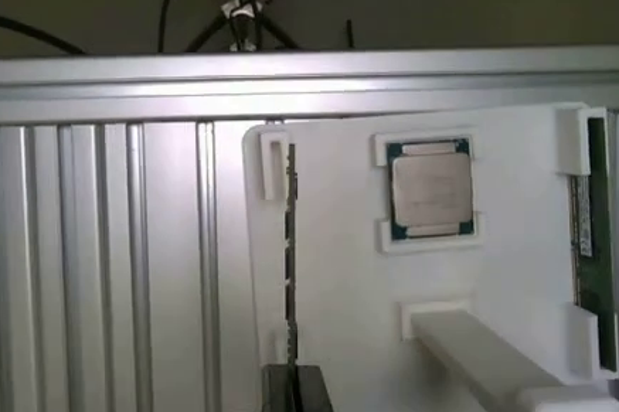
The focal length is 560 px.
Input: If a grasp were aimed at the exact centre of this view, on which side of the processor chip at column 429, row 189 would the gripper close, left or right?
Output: left
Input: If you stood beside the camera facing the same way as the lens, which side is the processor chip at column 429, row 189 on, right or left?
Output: right
